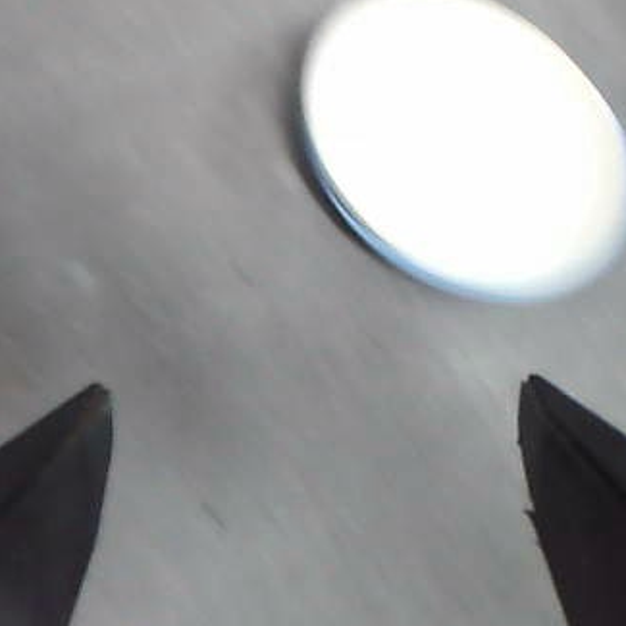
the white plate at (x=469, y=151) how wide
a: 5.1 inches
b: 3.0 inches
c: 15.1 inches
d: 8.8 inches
d
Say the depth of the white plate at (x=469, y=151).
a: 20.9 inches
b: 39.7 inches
a
